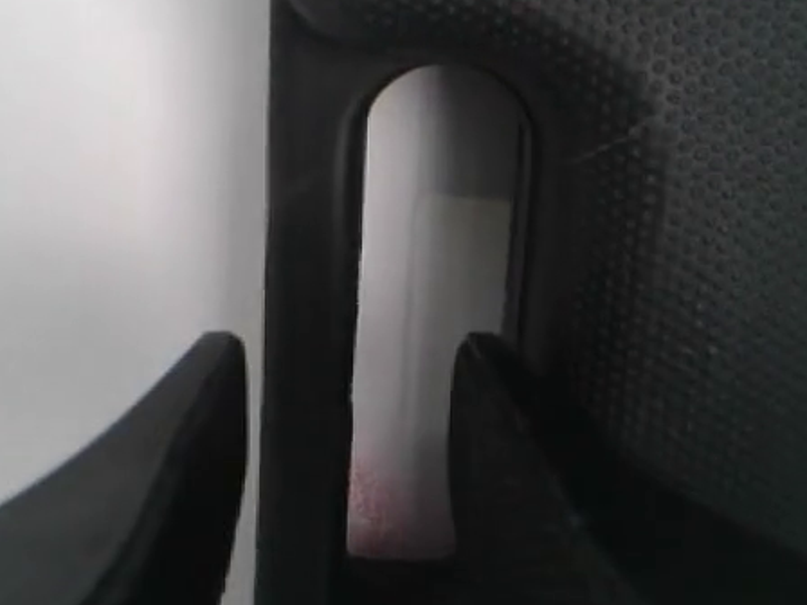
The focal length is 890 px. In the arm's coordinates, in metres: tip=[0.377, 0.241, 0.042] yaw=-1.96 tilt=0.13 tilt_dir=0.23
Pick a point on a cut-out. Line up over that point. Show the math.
Cut-out: pixel (438, 252)
Going straight down, the gripper lands at: (350, 423)
Offset right in the picture: about 0.014 m
Offset up in the picture: about 0.011 m
Picture right, in the arm's axes = (cos(yaw), sin(yaw)) = (cos(-1.96), sin(-1.96)) = (-0.379, -0.925)
Picture up, in the arm's axes = (-sin(yaw), cos(yaw)) = (0.925, -0.379)
Move = offset right * picture right + offset up * picture up = 0.014 * (-0.379, -0.925) + 0.011 * (0.925, -0.379) = (0.005, -0.017) m
Goal = tip + move = (0.377, 0.241) + (0.005, -0.017) = (0.382, 0.224) m
Distance to move = sqrt(0.005^2 + (-0.017)^2) = 0.018 m
Lined up to begin with (within 0.02 m)? 0.018 < 0.02, so yes
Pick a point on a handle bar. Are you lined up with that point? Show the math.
Handle bar: pixel (307, 269)
Going straight down, the gripper lands at: (350, 423)
Offset right in the picture: about -0.006 m
Offset up in the picture: about 0.023 m
Picture right, in the arm's axes = (cos(yaw), sin(yaw)) = (cos(-1.96), sin(-1.96)) = (-0.379, -0.925)
Picture up, in the arm's axes = (-sin(yaw), cos(yaw)) = (0.925, -0.379)
Move = offset right * picture right + offset up * picture up = -0.006 * (-0.379, -0.925) + 0.023 * (0.925, -0.379) = (0.024, -0.003) m
Goal = tip + move = (0.377, 0.241) + (0.024, -0.003) = (0.401, 0.238) m
Distance to move = sqrt(0.024^2 + (-0.003)^2) = 0.024 m
Lined up (within 0.02 m)? 0.024 >= 0.02, so no
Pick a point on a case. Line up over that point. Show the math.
Case: pixel (717, 36)
Going straight down, the gripper lands at: (350, 423)
Offset right in the picture: about 0.041 m
Offset up in the picture: about 0.056 m
Picture right, in the arm's axes = (cos(yaw), sin(yaw)) = (cos(-1.96), sin(-1.96)) = (-0.379, -0.925)
Picture up, in the arm's axes = (-sin(yaw), cos(yaw)) = (0.925, -0.379)
Move = offset right * picture right + offset up * picture up = 0.041 * (-0.379, -0.925) + 0.056 * (0.925, -0.379) = (0.036, -0.059) m
Goal = tip + move = (0.377, 0.241) + (0.036, -0.059) = (0.413, 0.182) m
Distance to move = sqrt(0.036^2 + (-0.059)^2) = 0.069 m
Lined up to begin with (within 0.02 m)? 0.069 >= 0.02, so no
